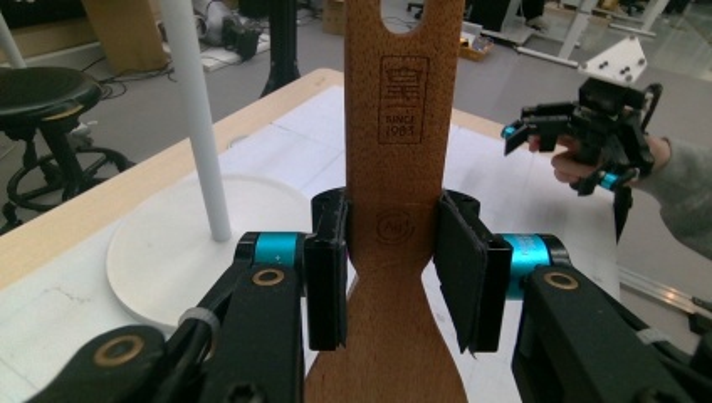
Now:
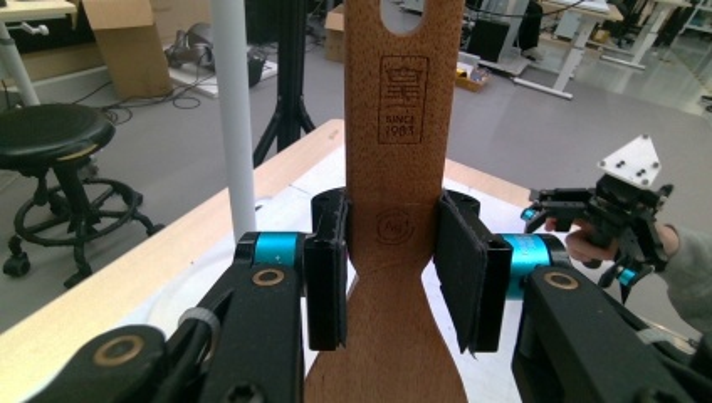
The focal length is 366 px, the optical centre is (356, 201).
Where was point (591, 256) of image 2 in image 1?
[578, 174]
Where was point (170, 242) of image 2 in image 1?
[144, 176]
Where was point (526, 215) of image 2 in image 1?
[506, 133]
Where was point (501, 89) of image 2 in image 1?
[504, 58]
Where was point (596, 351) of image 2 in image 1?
on the gripper
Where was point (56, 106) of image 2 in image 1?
[42, 69]
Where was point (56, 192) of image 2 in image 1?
[49, 160]
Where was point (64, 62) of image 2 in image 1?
[57, 38]
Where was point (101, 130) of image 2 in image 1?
[87, 91]
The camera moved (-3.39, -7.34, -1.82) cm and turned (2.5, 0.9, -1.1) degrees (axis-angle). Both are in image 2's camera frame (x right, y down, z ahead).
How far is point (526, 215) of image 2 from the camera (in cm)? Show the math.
Same point in image 1: (506, 133)
Lens distortion: small
Without the rotation = (506, 133) rotated by (-2.5, -0.9, 1.1) degrees = (499, 153)
Shift in y = 153 - 215 = -62 px
Pixels from centre = 153 - 201 = -48 px
Depth = (focal length * move down - pixels from centre * move ahead) / shift = (366 * (-7.34) - (-48) * (-1.82)) / (-62) = (-2686.44 - 87.36) / (-62) = -2773.8 / (-62) = 44.7 cm
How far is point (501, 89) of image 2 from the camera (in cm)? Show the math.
Same point in image 1: (504, 58)
Lens distortion: small
Without the rotation = (504, 58) rotated by (-2.5, -0.9, 1.1) degrees = (498, 80)
Shift in y = 80 - 89 = -9 px, too small to triangulate
Estimated depth ~ 308.8 cm
